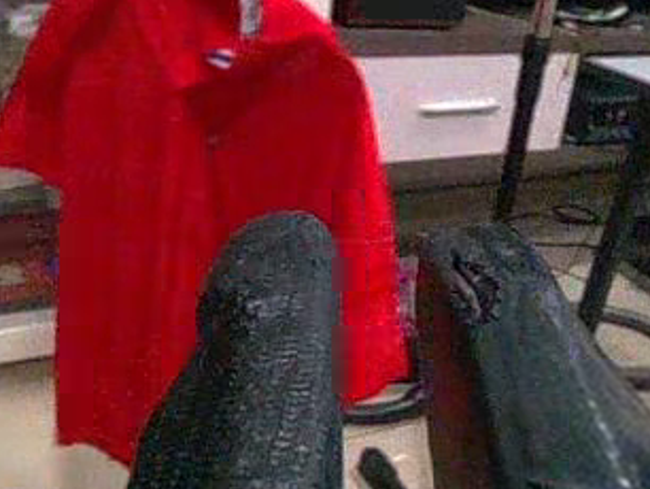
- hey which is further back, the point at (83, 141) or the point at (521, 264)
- the point at (83, 141)
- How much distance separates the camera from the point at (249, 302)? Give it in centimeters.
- approximately 7.4 centimetres
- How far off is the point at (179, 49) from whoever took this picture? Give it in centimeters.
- approximately 71.5 centimetres
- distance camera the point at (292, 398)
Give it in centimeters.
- approximately 6.6 centimetres
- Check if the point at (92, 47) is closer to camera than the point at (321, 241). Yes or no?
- no
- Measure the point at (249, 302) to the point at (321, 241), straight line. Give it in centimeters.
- approximately 2.0 centimetres
